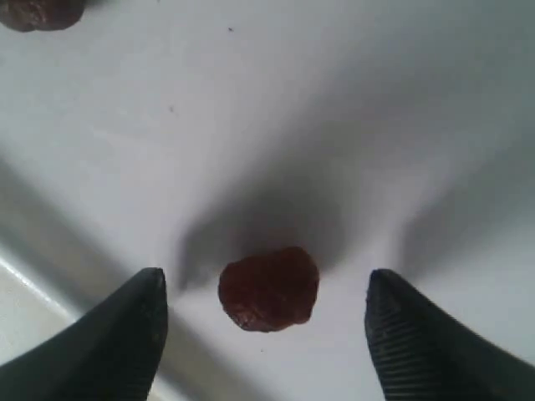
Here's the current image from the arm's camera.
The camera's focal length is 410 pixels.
Query: How much up or down, in tool terms, separates the jaws' aim from the spot at pixel (269, 288) in centimeters?
Result: 0.9 up
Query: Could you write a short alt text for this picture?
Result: A small dark reddish-brown lump on a pale surface, with two black gripper fingertips on either side.
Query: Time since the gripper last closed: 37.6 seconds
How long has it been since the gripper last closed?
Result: It has been 37.6 seconds since the gripper last closed.
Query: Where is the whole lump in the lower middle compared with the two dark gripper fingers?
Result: It sits on the pale surface between the two fingers.
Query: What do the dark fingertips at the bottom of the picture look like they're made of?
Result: They look like black rubber or plastic.
